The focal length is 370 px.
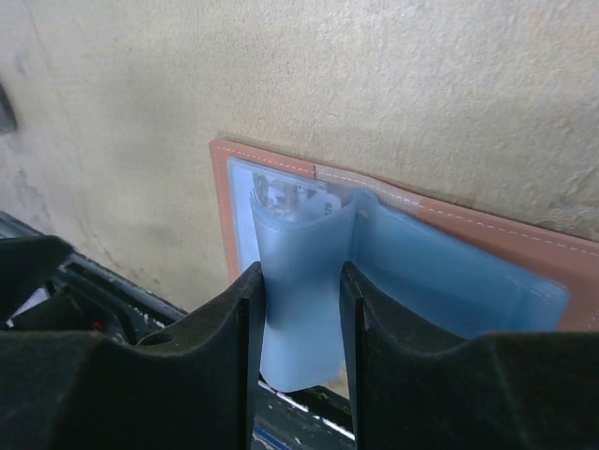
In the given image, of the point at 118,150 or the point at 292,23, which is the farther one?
the point at 118,150

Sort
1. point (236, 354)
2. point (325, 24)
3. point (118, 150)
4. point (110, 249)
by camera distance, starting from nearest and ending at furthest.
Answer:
1. point (236, 354)
2. point (325, 24)
3. point (118, 150)
4. point (110, 249)

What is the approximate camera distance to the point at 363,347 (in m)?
0.08

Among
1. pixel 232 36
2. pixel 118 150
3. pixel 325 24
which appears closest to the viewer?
pixel 325 24

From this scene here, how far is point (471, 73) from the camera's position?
0.328 feet

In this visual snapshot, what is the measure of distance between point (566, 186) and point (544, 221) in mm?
12

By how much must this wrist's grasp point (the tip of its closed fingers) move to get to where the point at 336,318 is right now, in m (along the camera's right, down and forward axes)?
(0.014, 0.021, 0.006)

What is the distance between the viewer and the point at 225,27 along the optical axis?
0.14m

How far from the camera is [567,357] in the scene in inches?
1.29

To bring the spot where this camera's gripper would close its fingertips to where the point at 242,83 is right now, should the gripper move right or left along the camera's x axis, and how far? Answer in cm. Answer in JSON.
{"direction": "left", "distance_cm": 2.5}

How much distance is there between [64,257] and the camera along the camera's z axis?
0.18 meters

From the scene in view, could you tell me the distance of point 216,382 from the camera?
0.199ft

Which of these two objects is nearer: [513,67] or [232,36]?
[513,67]

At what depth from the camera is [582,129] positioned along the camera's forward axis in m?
0.09

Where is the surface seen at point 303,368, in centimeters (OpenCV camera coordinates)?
(-0.1, 6.1, 16.1)

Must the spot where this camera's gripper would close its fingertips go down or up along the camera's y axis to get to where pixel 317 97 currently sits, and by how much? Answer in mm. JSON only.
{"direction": "up", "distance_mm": 63}

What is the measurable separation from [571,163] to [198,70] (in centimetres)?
14.4

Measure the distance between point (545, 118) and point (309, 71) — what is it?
0.247ft

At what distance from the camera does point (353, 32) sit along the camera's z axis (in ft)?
0.38

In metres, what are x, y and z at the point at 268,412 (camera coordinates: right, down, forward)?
(-0.028, 0.135, 0.269)

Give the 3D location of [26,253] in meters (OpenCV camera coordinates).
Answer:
(-0.136, 0.011, 0.177)

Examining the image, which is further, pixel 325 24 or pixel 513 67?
pixel 325 24

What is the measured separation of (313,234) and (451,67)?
0.219 ft

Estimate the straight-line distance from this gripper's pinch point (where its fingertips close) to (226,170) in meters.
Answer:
0.06

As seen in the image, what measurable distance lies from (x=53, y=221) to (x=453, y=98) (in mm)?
419

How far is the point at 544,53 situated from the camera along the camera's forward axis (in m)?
0.09

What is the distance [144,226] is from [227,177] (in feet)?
0.38
